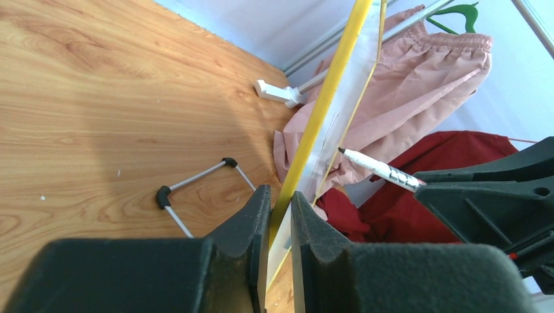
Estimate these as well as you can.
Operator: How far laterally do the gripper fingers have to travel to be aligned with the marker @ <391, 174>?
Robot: 7.9 centimeters to the right.
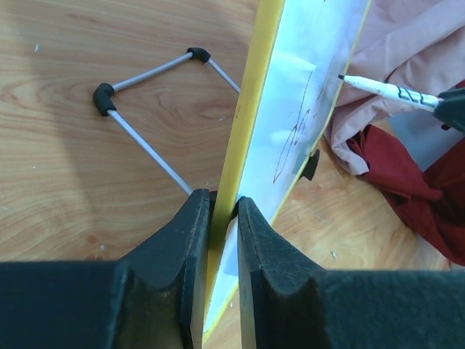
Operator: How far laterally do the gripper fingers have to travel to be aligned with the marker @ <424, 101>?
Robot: 13.3 centimeters to the right.
